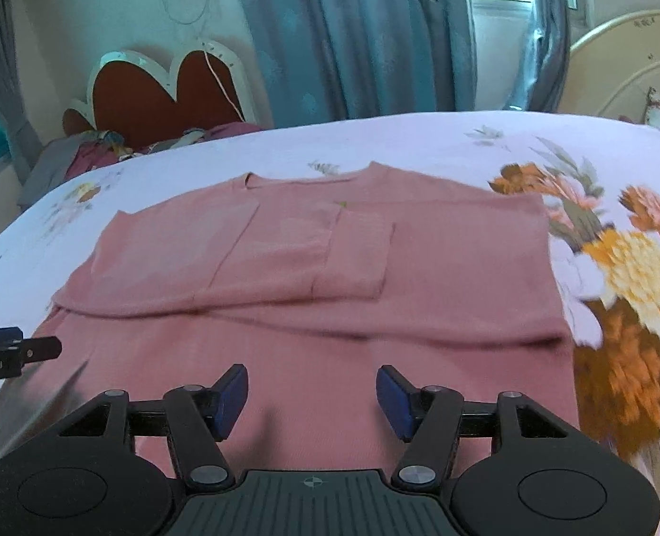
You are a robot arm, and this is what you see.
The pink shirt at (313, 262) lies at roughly 11.4 inches from the camera.
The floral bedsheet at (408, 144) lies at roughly 17.3 inches from the camera.
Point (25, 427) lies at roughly 7.6 inches from the camera.
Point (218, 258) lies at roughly 12.7 inches from the camera.
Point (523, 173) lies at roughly 13.9 inches from the camera.
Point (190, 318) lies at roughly 10.6 inches from the camera.
